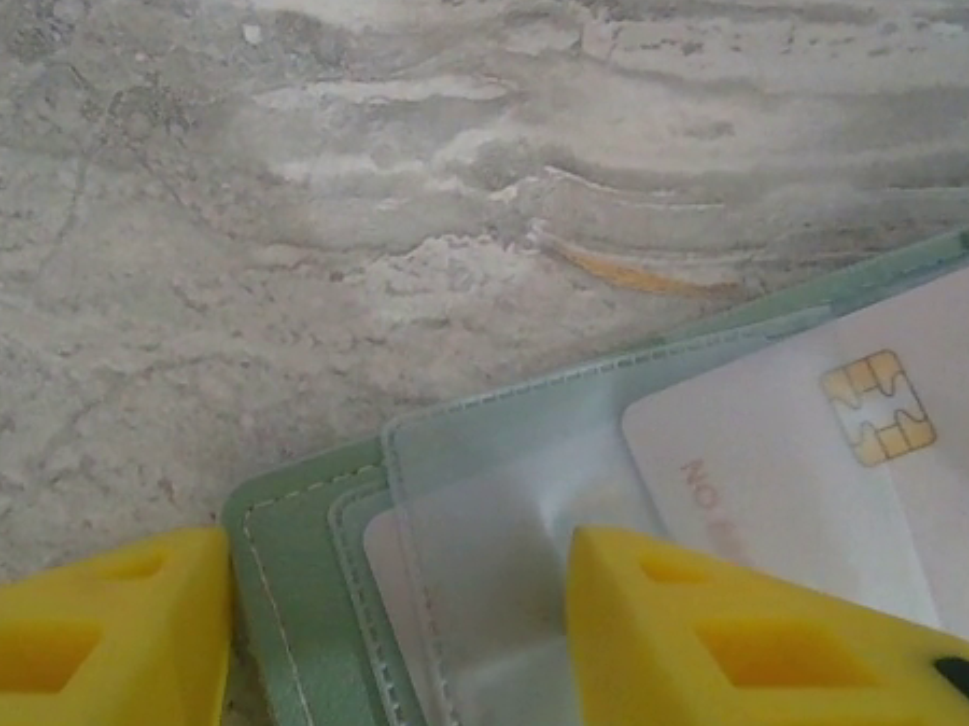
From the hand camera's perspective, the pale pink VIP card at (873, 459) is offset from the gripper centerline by 12 mm up.
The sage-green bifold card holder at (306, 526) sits 12 mm from the gripper's fingertips.
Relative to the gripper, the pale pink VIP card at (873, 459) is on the right.
